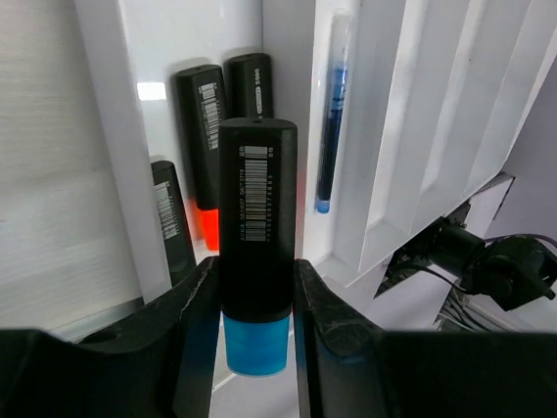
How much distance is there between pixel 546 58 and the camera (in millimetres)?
545

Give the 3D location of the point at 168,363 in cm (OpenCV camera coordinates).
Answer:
(-2.0, 2.9, 7.0)

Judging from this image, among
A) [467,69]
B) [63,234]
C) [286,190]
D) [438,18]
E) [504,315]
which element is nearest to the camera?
[286,190]

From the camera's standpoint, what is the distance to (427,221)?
405mm

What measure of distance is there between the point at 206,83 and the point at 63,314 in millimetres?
141

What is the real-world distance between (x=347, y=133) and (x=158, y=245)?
178 mm

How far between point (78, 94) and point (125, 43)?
0.159 ft

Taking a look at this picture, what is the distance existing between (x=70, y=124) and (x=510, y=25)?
1.211ft

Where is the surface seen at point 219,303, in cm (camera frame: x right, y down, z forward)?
(-2.1, 3.4, 13.5)

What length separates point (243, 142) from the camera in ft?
0.40

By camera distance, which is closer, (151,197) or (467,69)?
(151,197)

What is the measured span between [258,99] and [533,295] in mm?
415

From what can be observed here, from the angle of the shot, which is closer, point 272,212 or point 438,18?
point 272,212

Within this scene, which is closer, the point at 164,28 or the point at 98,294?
the point at 164,28

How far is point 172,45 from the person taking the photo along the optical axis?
173mm

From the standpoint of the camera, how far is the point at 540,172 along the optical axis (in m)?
0.68

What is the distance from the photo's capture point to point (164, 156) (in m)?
0.20

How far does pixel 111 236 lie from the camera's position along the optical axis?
196 mm

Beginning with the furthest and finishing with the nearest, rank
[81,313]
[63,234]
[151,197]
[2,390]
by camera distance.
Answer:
1. [81,313]
2. [63,234]
3. [151,197]
4. [2,390]

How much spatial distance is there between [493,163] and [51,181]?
0.49m

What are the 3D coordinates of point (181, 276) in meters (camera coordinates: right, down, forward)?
(-0.056, 0.039, 0.221)

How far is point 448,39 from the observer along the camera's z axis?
291mm

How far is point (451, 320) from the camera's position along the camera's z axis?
83.9 cm
